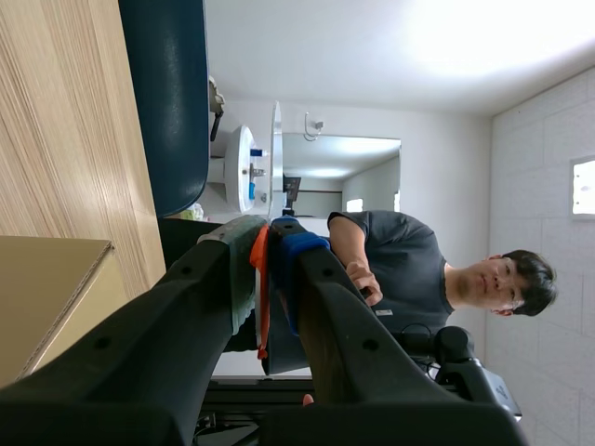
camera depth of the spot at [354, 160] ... 9.6 ft
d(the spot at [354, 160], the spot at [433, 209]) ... 2.4 ft
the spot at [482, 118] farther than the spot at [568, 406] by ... 2.3 ft
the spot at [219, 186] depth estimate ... 8.0 ft
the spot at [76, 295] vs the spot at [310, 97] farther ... the spot at [310, 97]
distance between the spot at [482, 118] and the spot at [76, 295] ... 9.9 ft
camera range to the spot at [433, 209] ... 8.8 ft
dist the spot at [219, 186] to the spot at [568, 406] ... 8.0 ft
